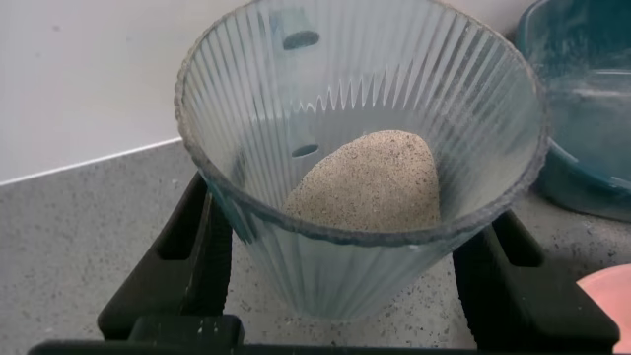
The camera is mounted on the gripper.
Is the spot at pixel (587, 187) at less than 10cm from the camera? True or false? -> False.
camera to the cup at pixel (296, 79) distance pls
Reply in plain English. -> The distance between the lens and the cup at pixel (296, 79) is 12.9cm.
